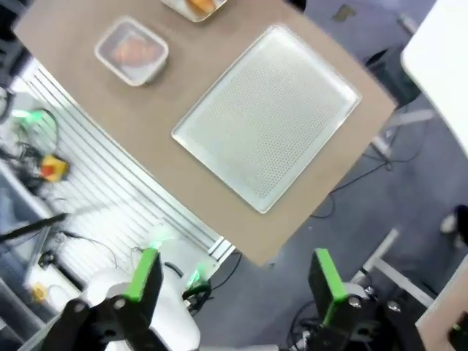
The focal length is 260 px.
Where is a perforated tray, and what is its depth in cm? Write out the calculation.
Location: (268, 115)
Edges: (222, 76), (314, 156)
Span in pixels = √((314 − 222)² + (156 − 76)²) = 122 px
Actual span ≈ 30.7 cm
Depth = focal length × actual span ÷ span in pixels = 260 × 30.7 ÷ 122 = 65.4 cm
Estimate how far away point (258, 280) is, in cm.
161.6
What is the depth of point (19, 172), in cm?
76.7
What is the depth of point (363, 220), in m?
1.577
